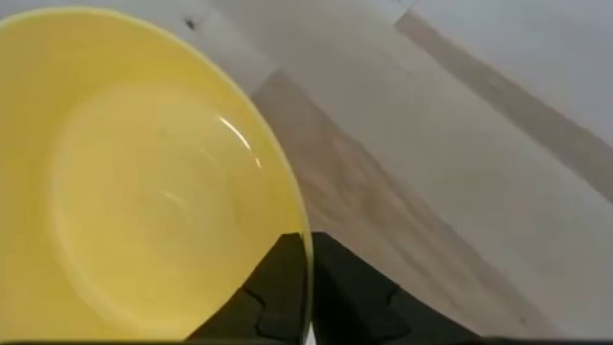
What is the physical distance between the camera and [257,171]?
130mm

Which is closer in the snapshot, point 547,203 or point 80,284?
point 80,284

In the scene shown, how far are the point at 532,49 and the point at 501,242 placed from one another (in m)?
0.07

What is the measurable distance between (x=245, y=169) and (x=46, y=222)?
7.3 centimetres

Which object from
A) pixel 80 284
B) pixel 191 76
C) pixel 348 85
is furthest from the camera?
pixel 348 85

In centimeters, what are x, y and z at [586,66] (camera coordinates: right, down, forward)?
(10.0, -3.8, 16.6)

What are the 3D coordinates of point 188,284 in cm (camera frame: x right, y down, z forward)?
(-3.8, 3.6, 13.8)

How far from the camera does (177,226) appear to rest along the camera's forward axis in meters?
0.14

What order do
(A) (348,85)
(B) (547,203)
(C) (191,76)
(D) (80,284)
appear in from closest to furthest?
1. (C) (191,76)
2. (D) (80,284)
3. (B) (547,203)
4. (A) (348,85)

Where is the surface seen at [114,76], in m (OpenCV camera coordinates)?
(-0.057, -0.028, 0.125)

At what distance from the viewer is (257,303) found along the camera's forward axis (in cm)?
6.8

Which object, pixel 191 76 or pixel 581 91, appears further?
pixel 581 91

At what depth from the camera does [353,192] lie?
0.592ft

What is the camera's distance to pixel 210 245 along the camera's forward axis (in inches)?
5.36

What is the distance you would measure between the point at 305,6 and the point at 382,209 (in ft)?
0.31

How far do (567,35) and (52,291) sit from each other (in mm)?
203

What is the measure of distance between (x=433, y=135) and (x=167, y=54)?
0.352 ft

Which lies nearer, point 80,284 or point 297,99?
point 80,284

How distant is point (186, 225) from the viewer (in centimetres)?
13.7

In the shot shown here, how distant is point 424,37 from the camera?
180 millimetres

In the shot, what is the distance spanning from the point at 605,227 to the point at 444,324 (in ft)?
0.42

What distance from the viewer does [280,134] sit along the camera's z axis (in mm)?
190

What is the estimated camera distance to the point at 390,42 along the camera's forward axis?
183 mm
